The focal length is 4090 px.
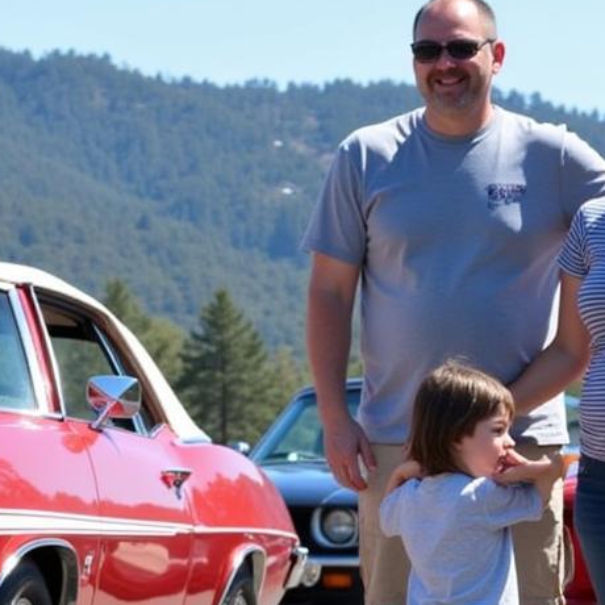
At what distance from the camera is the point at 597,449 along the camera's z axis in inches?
396

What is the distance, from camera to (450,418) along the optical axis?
30.5 feet

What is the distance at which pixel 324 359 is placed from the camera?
37.0ft

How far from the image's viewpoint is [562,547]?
36.1 feet

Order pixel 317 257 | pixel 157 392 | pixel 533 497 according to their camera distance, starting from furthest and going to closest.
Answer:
pixel 157 392
pixel 317 257
pixel 533 497

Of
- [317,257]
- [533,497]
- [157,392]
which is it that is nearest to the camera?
[533,497]

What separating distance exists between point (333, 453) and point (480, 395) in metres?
1.64

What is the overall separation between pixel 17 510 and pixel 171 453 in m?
3.06

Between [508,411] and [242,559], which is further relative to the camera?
[242,559]

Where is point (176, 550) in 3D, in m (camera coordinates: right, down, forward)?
(-0.42, 0.83, 13.63)

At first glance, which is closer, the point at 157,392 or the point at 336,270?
the point at 336,270

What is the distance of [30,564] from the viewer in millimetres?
11482

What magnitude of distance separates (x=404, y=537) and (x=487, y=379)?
0.42 m

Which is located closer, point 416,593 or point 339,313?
point 416,593

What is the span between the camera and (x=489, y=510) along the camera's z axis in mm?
9293

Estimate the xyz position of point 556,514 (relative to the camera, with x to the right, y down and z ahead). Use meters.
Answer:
(0.68, 0.57, 10.96)

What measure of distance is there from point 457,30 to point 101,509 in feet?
7.72

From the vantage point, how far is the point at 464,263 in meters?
10.9

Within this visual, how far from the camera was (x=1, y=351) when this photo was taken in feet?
41.5

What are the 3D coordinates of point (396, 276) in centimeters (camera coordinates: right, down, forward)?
(25, -7, 1102)

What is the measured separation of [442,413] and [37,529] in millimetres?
2371

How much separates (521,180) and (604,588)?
1.38 meters

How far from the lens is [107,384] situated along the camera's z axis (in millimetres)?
12897
